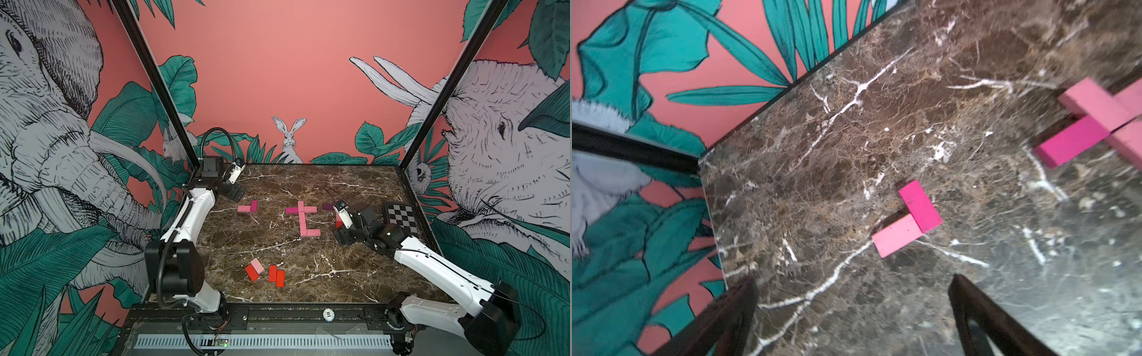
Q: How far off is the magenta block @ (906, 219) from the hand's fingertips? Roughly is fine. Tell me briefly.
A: approx 181 millimetres
